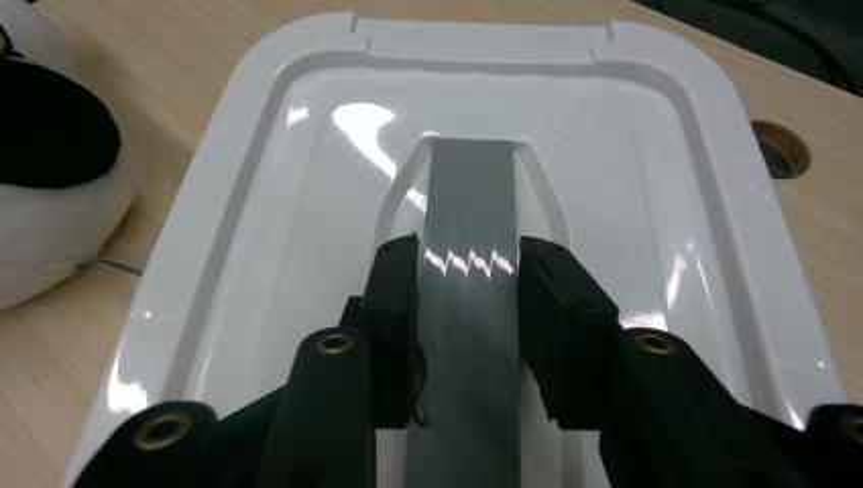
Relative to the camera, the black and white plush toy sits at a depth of 8 inches.
